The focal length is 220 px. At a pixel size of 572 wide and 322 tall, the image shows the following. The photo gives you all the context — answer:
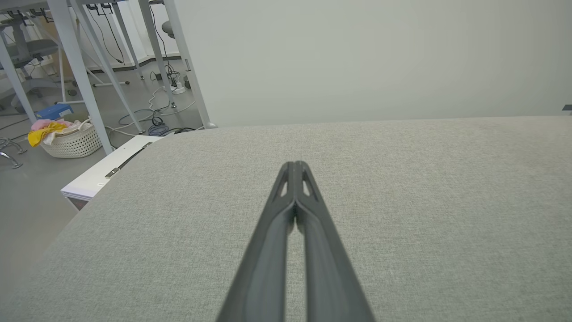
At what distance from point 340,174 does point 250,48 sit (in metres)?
0.475

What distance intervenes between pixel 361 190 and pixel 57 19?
1137 millimetres

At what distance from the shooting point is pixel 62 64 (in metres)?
1.853

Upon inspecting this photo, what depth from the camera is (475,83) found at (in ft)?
1.998

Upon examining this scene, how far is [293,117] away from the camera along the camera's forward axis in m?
0.732

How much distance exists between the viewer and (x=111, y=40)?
2.112 meters

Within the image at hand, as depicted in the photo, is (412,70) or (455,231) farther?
(412,70)

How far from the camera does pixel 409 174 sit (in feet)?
1.009

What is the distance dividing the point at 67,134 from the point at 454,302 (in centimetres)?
154.7

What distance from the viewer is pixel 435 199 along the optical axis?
0.269 metres

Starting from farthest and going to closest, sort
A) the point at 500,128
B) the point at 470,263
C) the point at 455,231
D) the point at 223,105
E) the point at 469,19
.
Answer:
the point at 223,105, the point at 469,19, the point at 500,128, the point at 455,231, the point at 470,263

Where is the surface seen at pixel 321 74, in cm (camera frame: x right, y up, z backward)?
(10.5, 23.2, -63.6)

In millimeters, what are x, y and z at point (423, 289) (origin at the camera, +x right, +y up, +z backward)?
(128, -126, -195)

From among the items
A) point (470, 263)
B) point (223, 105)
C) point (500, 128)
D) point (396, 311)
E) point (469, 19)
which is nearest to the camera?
point (396, 311)

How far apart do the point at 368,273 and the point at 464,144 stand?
29.8 cm

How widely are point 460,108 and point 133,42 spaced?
3.072 m

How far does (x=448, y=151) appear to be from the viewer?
344mm

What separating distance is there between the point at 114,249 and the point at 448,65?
82.4 centimetres

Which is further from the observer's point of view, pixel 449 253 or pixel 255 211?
pixel 255 211

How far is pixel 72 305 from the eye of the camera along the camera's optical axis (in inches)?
8.23

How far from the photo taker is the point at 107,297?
0.214m

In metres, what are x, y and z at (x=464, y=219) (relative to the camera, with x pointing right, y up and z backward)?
(0.205, -0.076, -0.243)
